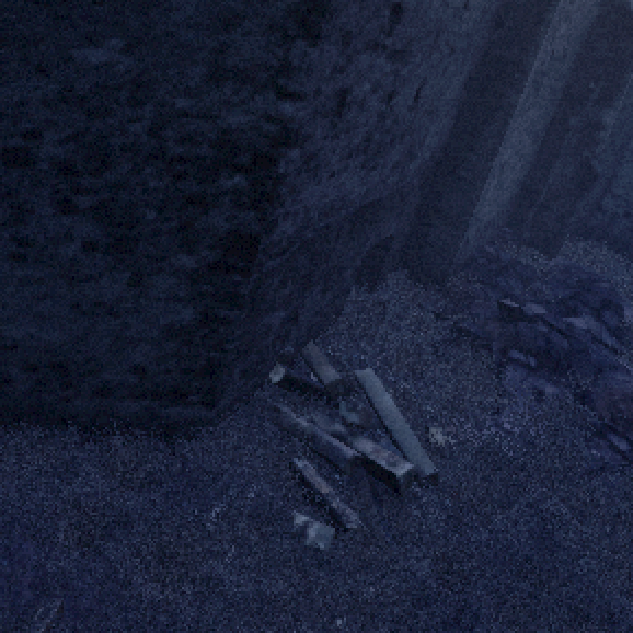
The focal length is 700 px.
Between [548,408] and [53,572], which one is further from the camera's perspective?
[548,408]

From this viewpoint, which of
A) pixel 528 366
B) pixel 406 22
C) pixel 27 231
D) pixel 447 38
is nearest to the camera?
pixel 27 231

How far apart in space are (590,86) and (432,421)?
8434 millimetres

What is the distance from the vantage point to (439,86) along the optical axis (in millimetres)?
9261

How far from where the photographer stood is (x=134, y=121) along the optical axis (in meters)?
5.43

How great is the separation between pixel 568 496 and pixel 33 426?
587cm

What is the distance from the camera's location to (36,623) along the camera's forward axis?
17.9 feet

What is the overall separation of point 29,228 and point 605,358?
30.2 feet

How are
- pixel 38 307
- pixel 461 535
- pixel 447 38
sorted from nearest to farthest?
pixel 38 307 < pixel 461 535 < pixel 447 38

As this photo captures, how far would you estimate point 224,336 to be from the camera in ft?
22.9

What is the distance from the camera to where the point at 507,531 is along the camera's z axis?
8005mm

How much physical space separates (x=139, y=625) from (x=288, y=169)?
389 centimetres

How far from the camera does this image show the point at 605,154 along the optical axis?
16.4m

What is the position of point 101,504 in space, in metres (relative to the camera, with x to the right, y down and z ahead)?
(-1.95, 1.65, 6.42)

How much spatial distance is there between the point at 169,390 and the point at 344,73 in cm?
356

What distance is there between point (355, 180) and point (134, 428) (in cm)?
364

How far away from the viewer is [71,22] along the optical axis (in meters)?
4.81

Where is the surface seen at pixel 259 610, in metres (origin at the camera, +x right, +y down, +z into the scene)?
(-0.51, 2.29, 6.10)

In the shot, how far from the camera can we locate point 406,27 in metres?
7.17

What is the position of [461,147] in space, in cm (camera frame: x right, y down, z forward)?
(227, -277, 1144)

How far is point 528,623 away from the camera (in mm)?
6985

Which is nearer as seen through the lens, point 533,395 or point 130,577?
point 130,577
